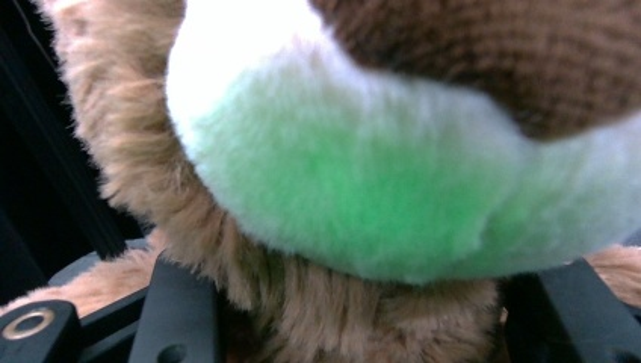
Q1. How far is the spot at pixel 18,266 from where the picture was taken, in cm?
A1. 115.9 cm

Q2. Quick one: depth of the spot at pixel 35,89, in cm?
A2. 101.9 cm

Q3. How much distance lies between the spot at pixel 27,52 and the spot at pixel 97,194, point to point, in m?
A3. 0.500 m

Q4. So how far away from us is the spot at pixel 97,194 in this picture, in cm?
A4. 121.8 cm

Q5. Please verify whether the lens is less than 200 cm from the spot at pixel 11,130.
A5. yes

